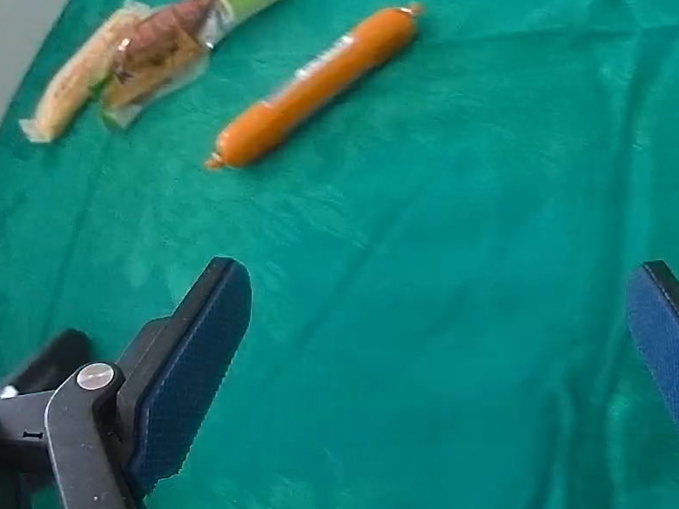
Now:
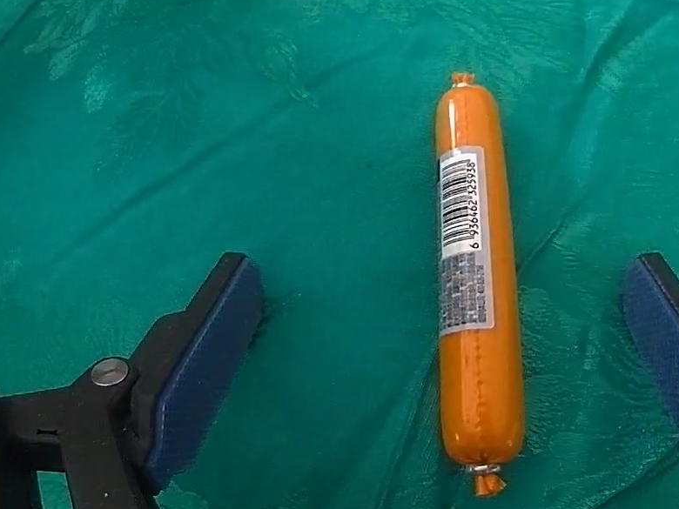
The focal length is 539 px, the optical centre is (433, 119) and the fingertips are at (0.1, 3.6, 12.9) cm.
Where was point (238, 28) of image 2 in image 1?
[289, 191]
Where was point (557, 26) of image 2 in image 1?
[578, 95]
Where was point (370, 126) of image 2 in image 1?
[444, 259]
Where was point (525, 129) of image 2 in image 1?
[582, 217]
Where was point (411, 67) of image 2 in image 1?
[461, 187]
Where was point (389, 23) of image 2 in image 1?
[423, 145]
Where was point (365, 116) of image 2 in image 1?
[436, 248]
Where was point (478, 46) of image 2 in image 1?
[512, 144]
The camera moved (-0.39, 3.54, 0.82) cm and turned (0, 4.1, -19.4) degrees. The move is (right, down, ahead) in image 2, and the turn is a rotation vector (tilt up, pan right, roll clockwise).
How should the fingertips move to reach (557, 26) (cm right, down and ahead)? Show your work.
In image 1: (578, 95)
Lens distortion: small
Without the rotation = (578, 95) rotated by (0, -4.1, 19.4) degrees = (538, 138)
Shift in y = 138 − 26 = 112 px
Pixels from centre = 138 − 119 = 19 px
Depth = (focal length × move down − pixels from centre × move ahead) ÷ shift = (539 × 3.54 − 19 × 0.82) ÷ 112 = (1908.06 − 15.58) ÷ 112 = 1892.48 ÷ 112 = 16.9 cm
Right of the camera = (x − centre x) × depth ÷ focal length = (557 − 433) × 16.9 ÷ 539 = 3.9 cm
Down from the camera = (y − centre y) × depth ÷ focal length = (26 − 119) × 16.9 ÷ 539 = -2.9 cm
Offset = (right, down, depth) − fingertips = (3.9, -2.9, 16.9) − (0.1, 3.6, 12.9) = (3.8, -6.5, 4.0) cm
Between the fingers? no
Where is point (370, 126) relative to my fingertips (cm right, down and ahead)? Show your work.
In image 1: (444, 259)
Lens distortion: small
Without the rotation = (444, 259) rotated by (0, -4.1, 19.4) degrees = (359, 249)
Shift in y = 249 − 126 = 123 px
Pixels from centre = 249 − 119 = 130 px
Depth = (focal length × move down − pixels from centre × move ahead) ÷ shift = (539 × 3.54 − 130 × 0.82) ÷ 123 = (1908.06 − 106.6) ÷ 123 = 1801.46 ÷ 123 = 14.6 cm
Right of the camera = (x − centre x) × depth ÷ focal length = (370 − 433) × 14.6 ÷ 539 = -1.7 cm
Down from the camera = (y − centre y) × depth ÷ focal length = (126 − 119) × 14.6 ÷ 539 = 0.2 cm
Offset = (right, down, depth) − fingertips = (-1.7, 0.2, 14.6) − (0.1, 3.6, 12.9) = (-1.8, -3.4, 1.7) cm
Between the fingers? no
